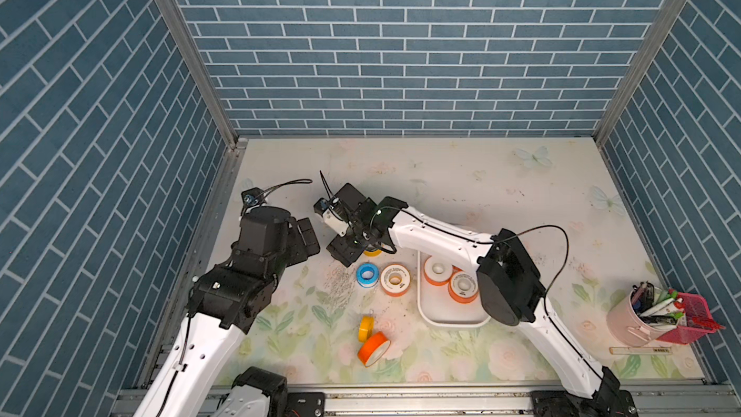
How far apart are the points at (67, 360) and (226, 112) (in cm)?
73.3
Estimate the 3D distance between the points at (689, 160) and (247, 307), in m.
0.985
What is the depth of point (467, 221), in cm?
104.3
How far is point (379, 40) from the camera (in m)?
1.010
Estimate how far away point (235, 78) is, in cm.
110.7
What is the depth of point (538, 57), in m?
1.048
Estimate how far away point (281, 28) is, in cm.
98.5
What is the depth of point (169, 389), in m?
0.423
